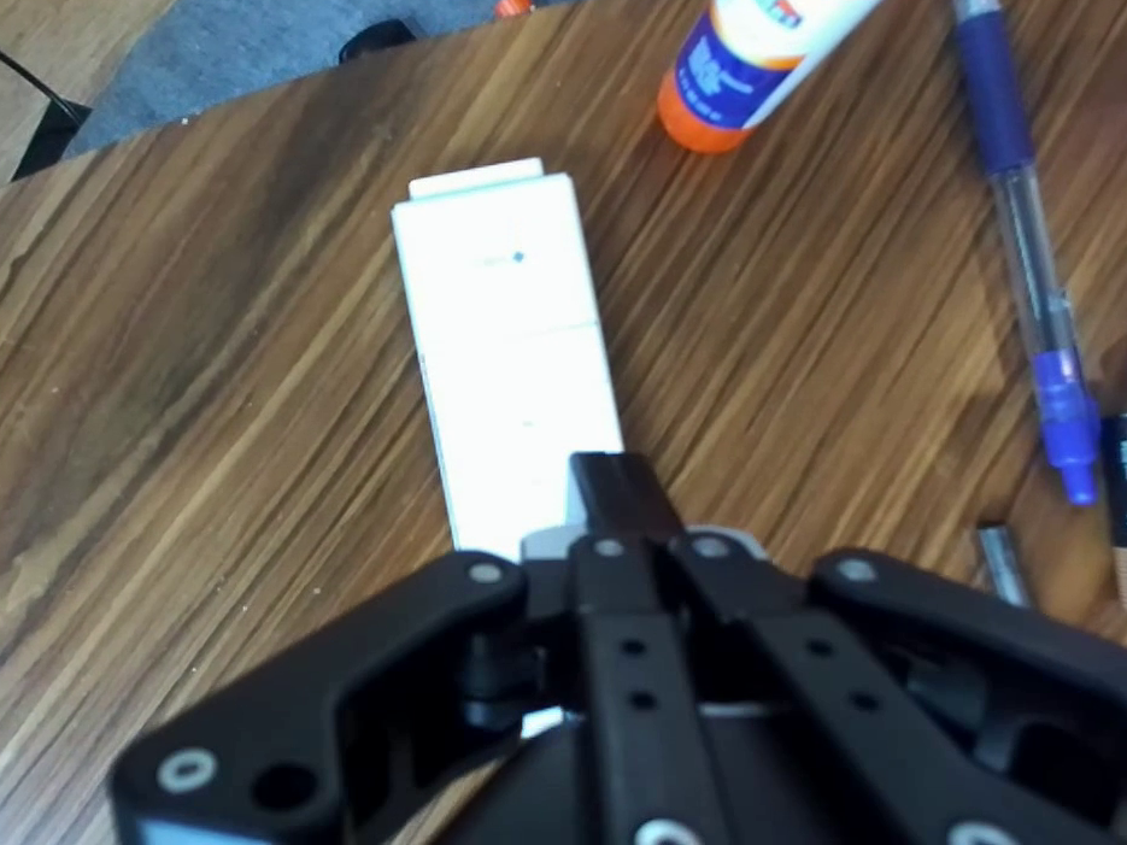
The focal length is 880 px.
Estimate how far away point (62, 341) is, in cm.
22.4
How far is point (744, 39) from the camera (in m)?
0.175
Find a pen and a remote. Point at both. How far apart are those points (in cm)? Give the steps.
Pen: at (1023, 217), depth ~ 22.3 cm
Remote: at (504, 339), depth ~ 21.2 cm
Difference in the image plane ~ 13.5 cm
Depth difference = 22.3 - 21.2 = 1.1 cm
Distance = sqrt(difference in the image plane**2 + depth difference**2) = sqrt(13.5**2 + 1.1**2) = 13.5 cm
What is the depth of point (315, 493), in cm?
22.4
